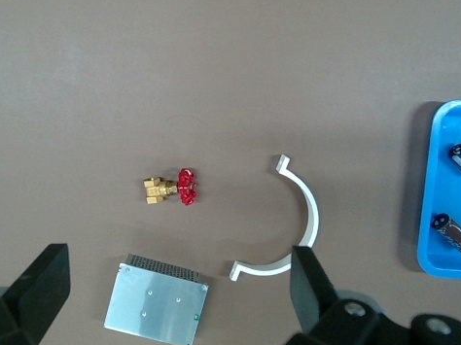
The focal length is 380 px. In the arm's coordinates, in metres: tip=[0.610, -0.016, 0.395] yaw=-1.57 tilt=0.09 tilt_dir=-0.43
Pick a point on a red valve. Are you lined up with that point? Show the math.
Red valve: pixel (186, 185)
Where the gripper would land: (187, 162)
Error right in the picture ~ -0.002 m
Error up in the picture ~ -0.026 m
Picture right, in the arm's axes = (cos(yaw), sin(yaw)) = (cos(-1.57), sin(-1.57)) = (0.001, -1.000)
Picture up, in the arm's axes = (-sin(yaw), cos(yaw)) = (1.000, 0.001)
Move = error right * picture right + error up * picture up = -0.002 * (0.001, -1.000) + (-0.026) * (1.000, 0.001) = (-0.026, 0.002) m
Target = tip + move = (0.610, -0.016) + (-0.026, 0.002) = (0.584, -0.014) m
Length of the move = sqrt((-0.026)**2 + 0.002**2) = 0.026 m
Lined up (within 0.02 m)? 0.026 >= 0.02, so no
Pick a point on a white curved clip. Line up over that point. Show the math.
White curved clip: pixel (281, 265)
Where the gripper would land: (187, 162)
Error right in the picture ~ 0.136 m
Error up in the picture ~ -0.153 m
Picture right, in the arm's axes = (cos(yaw), sin(yaw)) = (cos(-1.57), sin(-1.57)) = (0.001, -1.000)
Picture up, in the arm's axes = (-sin(yaw), cos(yaw)) = (1.000, 0.001)
Move = error right * picture right + error up * picture up = 0.136 * (0.001, -1.000) + (-0.153) * (1.000, 0.001) = (-0.153, -0.136) m
Target = tip + move = (0.610, -0.016) + (-0.153, -0.136) = (0.457, -0.152) m
Length of the move = sqrt((-0.153)**2 + (-0.136)**2) = 0.205 m
Lined up to begin with (within 0.02 m)? 0.205 >= 0.02, so no
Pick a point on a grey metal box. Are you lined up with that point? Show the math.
Grey metal box: pixel (158, 296)
Where the gripper would land: (187, 162)
Error right in the picture ~ -0.045 m
Error up in the picture ~ -0.186 m
Picture right, in the arm's axes = (cos(yaw), sin(yaw)) = (cos(-1.57), sin(-1.57)) = (0.001, -1.000)
Picture up, in the arm's axes = (-sin(yaw), cos(yaw)) = (1.000, 0.001)
Move = error right * picture right + error up * picture up = -0.045 * (0.001, -1.000) + (-0.186) * (1.000, 0.001) = (-0.186, 0.045) m
Target = tip + move = (0.610, -0.016) + (-0.186, 0.045) = (0.424, 0.029) m
Length of the move = sqrt((-0.186)**2 + 0.045**2) = 0.191 m
Lined up (within 0.02 m)? 0.191 >= 0.02, so no
